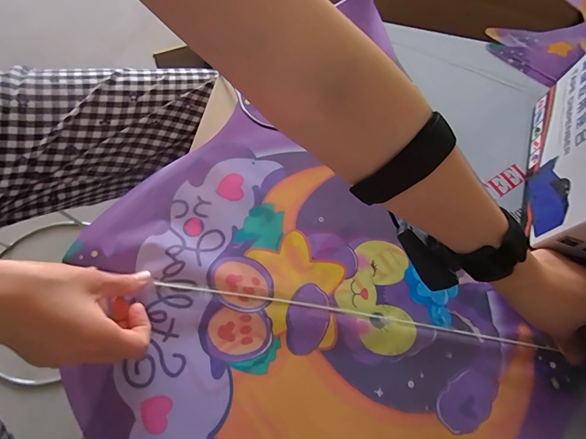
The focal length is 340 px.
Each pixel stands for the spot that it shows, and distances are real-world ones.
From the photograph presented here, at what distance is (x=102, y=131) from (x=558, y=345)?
532mm

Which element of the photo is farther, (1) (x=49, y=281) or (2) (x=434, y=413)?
(2) (x=434, y=413)

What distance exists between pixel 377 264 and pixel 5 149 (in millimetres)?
403

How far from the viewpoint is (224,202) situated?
0.372m

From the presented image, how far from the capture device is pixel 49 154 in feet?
1.247

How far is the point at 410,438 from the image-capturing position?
29.9 cm

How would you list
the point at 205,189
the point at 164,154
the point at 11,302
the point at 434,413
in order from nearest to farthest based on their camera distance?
the point at 11,302 → the point at 434,413 → the point at 205,189 → the point at 164,154

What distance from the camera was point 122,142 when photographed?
0.411 m

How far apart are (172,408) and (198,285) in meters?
0.107

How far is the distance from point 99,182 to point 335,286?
313 mm

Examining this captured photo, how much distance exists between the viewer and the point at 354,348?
0.322m

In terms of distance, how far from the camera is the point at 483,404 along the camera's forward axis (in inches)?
12.31

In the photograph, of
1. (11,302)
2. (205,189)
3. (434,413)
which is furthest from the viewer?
(205,189)

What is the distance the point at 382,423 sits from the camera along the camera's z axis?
301 millimetres

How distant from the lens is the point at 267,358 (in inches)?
12.49

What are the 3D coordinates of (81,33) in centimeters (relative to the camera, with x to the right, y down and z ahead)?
(-88.1, -77.4, 142.8)

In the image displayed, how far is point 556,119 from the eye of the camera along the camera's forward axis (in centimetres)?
37.0

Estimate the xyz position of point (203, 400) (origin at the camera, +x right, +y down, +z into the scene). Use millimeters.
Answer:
(-79, 159, 300)

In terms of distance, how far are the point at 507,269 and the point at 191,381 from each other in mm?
278

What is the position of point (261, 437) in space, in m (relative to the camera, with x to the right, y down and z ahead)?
(-0.027, 0.186, 0.293)

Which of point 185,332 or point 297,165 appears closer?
point 185,332

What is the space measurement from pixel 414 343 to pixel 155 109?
1.290ft
